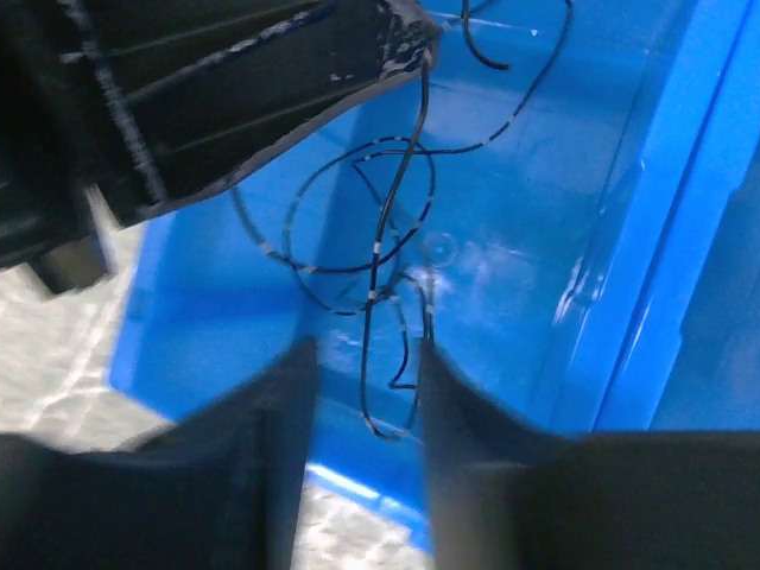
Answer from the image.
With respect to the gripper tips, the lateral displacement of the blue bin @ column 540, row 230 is 7.8 cm right.
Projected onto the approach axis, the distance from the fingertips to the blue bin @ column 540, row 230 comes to 9.0 cm.
